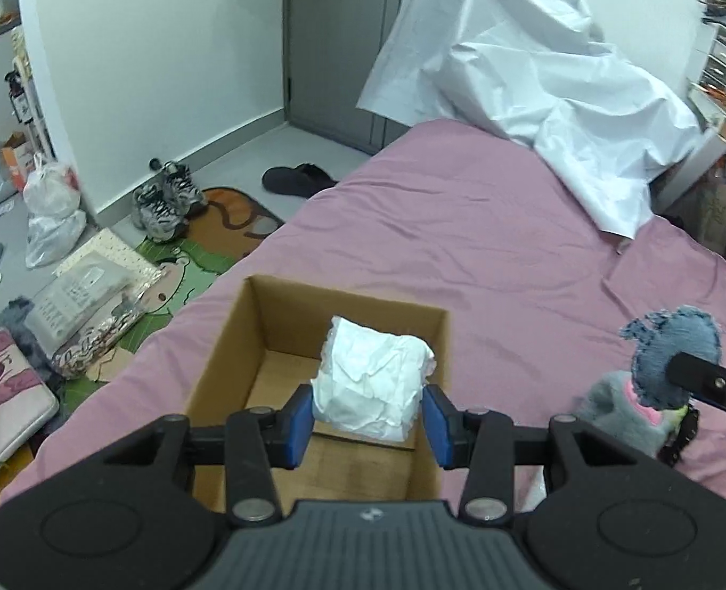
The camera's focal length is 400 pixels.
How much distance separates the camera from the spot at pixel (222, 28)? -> About 105.3 cm from the camera.
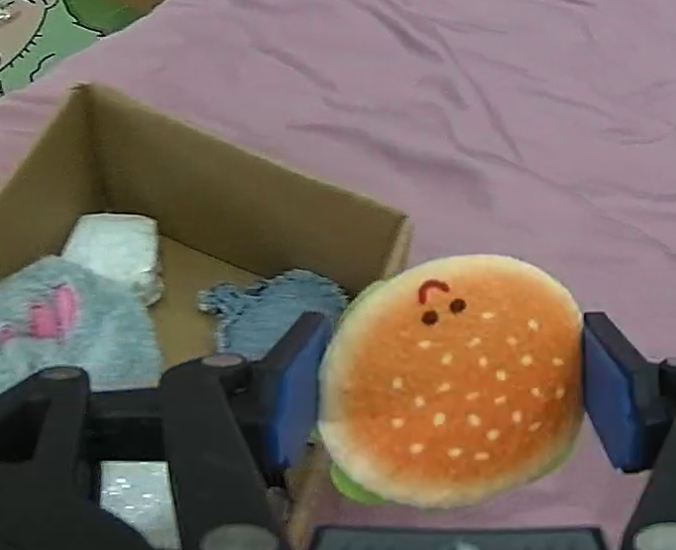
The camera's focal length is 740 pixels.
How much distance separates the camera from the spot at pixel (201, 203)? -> About 31.7 cm from the camera.
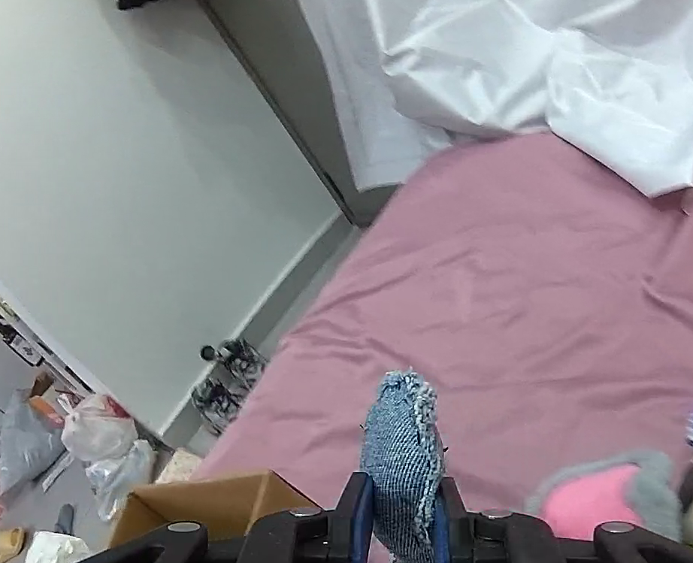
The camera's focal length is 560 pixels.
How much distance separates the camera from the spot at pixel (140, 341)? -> About 136.8 cm from the camera.
